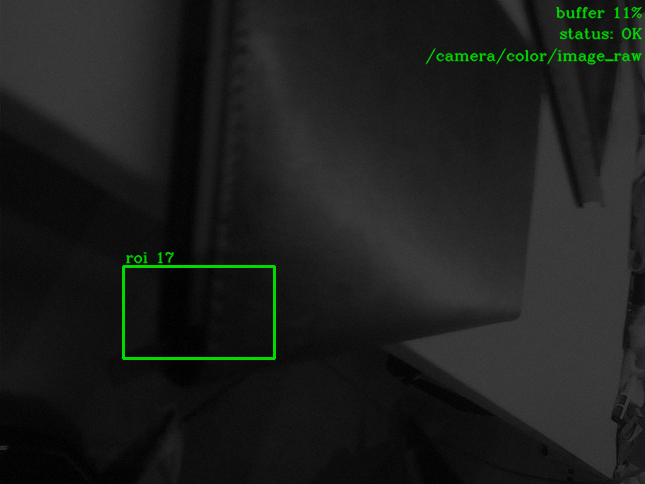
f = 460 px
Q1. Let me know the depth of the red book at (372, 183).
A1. Looks like 5.3in.

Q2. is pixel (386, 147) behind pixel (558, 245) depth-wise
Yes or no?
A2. No.

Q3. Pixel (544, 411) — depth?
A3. It's 16.4in away.

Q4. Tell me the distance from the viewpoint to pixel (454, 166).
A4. Approximately 6.9in.

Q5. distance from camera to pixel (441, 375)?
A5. Somewhere near 9.4in.

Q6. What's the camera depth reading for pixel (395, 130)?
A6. I'd estimate 5.6in.

